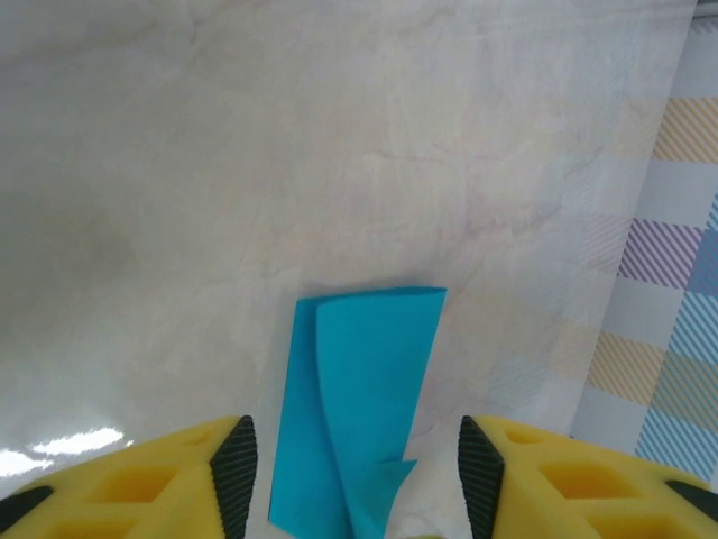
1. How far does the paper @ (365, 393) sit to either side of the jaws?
Right by 0.005 meters
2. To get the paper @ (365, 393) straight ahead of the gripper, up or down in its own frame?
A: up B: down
B
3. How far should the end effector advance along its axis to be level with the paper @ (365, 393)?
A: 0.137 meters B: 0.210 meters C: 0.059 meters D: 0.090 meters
D
